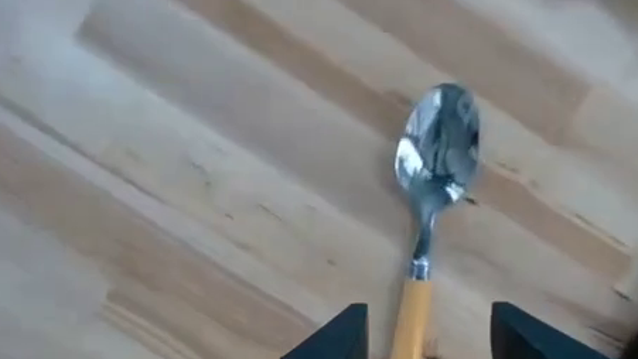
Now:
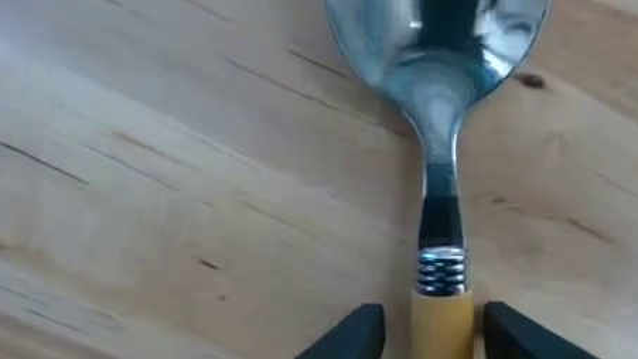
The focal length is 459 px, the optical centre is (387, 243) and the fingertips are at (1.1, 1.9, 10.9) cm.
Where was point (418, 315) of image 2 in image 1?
[406, 288]
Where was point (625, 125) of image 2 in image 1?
[506, 220]
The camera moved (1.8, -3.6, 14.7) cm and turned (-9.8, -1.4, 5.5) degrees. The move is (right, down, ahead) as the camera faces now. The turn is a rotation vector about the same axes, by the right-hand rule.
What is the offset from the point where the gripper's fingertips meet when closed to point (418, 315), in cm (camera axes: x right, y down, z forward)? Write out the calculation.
In image 1: (406, 288)
Lens distortion: small
Without the rotation = (406, 288) rotated by (9.8, 1.4, -5.5) degrees = (418, 207)
Shift in y = 207 − 315 = -108 px
Pixels from centre = 207 − 243 = -36 px
Depth = (focal length × move down − pixels from centre × move ahead) ÷ shift = (459 × (-3.6) − (-36) × 14.7) ÷ (-108) = (-1652.4 − (-529.2)) ÷ (-108) = -1123.2 ÷ (-108) = 10.4 cm
Right of the camera = (x − centre x) × depth ÷ focal length = (418 − 387) × 10.4 ÷ 459 = 0.7 cm
Down from the camera = (y − centre y) × depth ÷ focal length = (315 − 243) × 10.4 ÷ 459 = 1.6 cm
Offset = (right, down, depth) − fingertips = (0.7, 1.6, 10.4) − (1.1, 1.9, 10.9) = (-0.4, -0.3, -0.5) cm
If I closed now, would that point be between the fingertips? yes
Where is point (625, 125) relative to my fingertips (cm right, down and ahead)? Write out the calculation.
In image 1: (506, 220)
Lens distortion: small
Without the rotation = (506, 220) rotated by (9.8, 1.4, -5.5) degrees = (515, 127)
Shift in x = 515 − 625 = -110 px
Pixels from centre = 515 − 387 = 128 px
Depth = (focal length × move right − pixels from centre × move ahead) ÷ shift = (459 × 1.8 − 128 × 14.7) ÷ (-110) = (826.2 − 1881.6) ÷ (-110) = -1055.4 ÷ (-110) = 9.6 cm
Right of the camera = (x − centre x) × depth ÷ focal length = (625 − 387) × 9.6 ÷ 459 = 5.0 cm
Down from the camera = (y − centre y) × depth ÷ focal length = (125 − 243) × 9.6 ÷ 459 = -2.5 cm
Offset = (right, down, depth) − fingertips = (5.0, -2.5, 9.6) − (1.1, 1.9, 10.9) = (3.9, -4.4, -1.3) cm
If I closed now, would that point be between the fingertips? no
